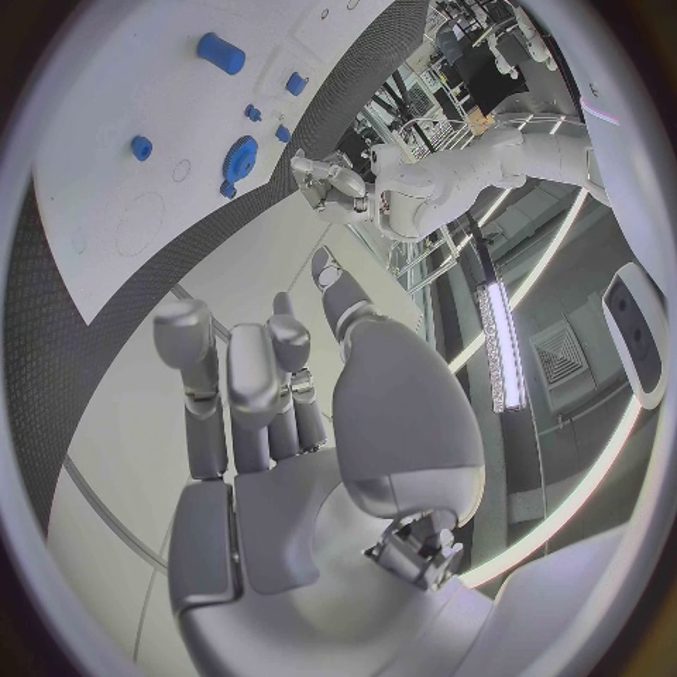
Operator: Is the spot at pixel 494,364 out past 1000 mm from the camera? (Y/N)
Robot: N
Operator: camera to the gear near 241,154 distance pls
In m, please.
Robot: 0.201 m
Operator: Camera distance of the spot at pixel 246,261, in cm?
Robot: 115.7 cm
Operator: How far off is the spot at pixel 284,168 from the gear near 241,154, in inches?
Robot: 9.5 in
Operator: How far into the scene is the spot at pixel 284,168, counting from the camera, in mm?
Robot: 399 mm
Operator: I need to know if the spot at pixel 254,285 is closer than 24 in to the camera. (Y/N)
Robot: N
